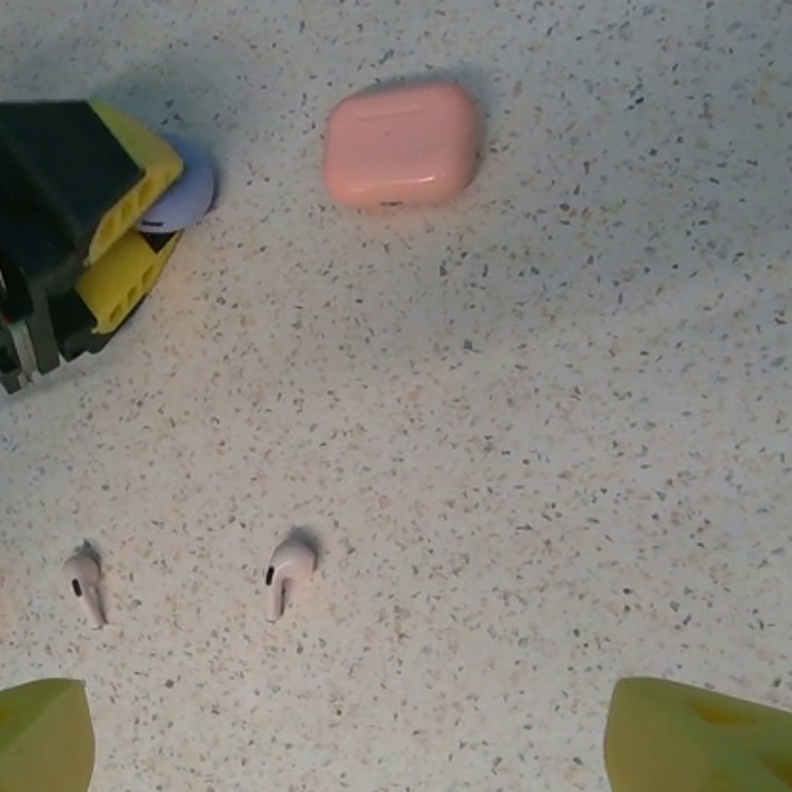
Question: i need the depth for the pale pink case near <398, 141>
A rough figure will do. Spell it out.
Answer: Twenty-seven centimetres.

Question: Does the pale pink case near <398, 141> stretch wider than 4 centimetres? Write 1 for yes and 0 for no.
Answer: 1

